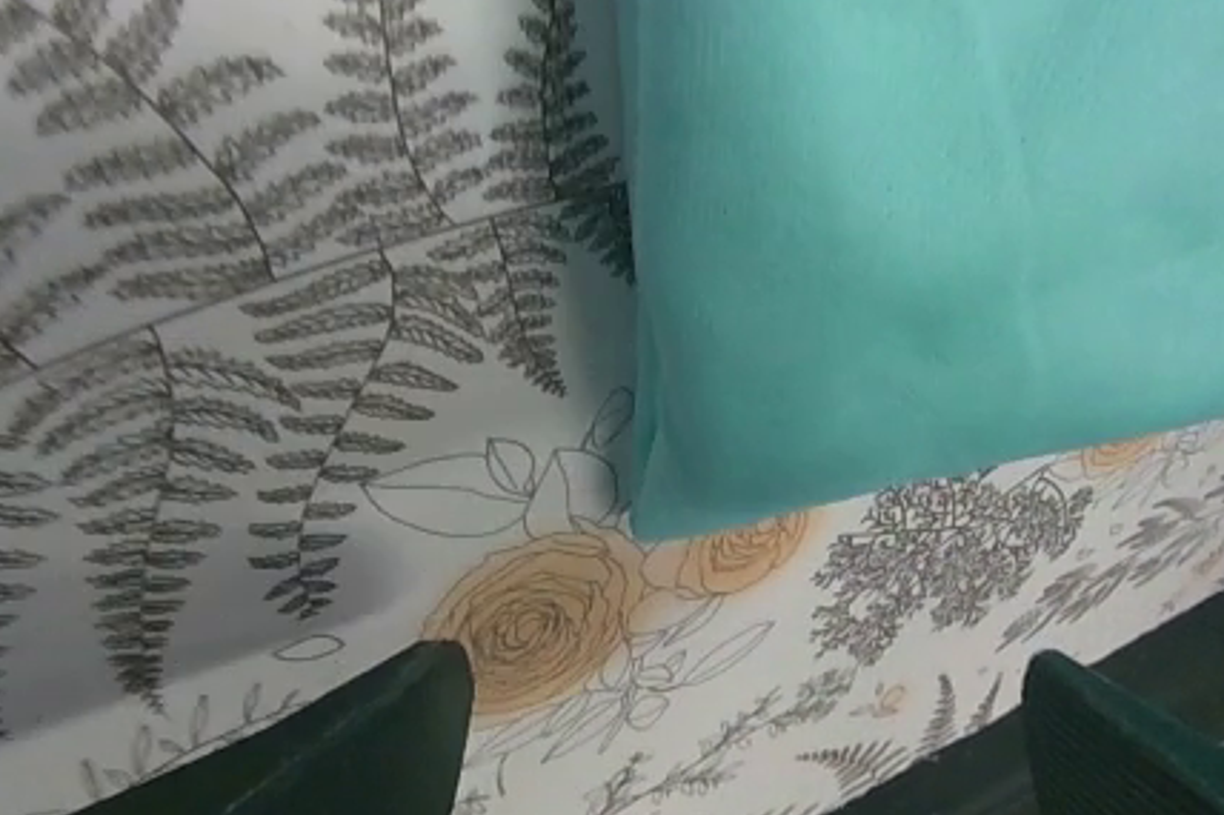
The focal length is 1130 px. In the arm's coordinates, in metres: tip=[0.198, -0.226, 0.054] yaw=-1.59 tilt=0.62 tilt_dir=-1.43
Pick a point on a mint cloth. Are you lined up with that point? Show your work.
Mint cloth: at (1045, 144)
Where the gripper would land if lowered vertically: (599, 511)
Offset right in the picture: about 0.049 m
Offset up in the picture: about 0.057 m
Picture right, in the arm's axes = (cos(yaw), sin(yaw)) = (cos(-1.59), sin(-1.59)) = (-0.019, -1.000)
Picture up, in the arm's axes = (-sin(yaw), cos(yaw)) = (1.000, -0.019)
Move = offset right * picture right + offset up * picture up = 0.049 * (-0.019, -1.000) + 0.057 * (1.000, -0.019) = (0.056, -0.050) m
New position = tip + move = (0.198, -0.226) + (0.056, -0.050) = (0.254, -0.276) m
Length of the move = sqrt(0.056^2 + (-0.050)^2) = 0.075 m
Lined up (within 0.02 m)? 0.075 >= 0.02, so no
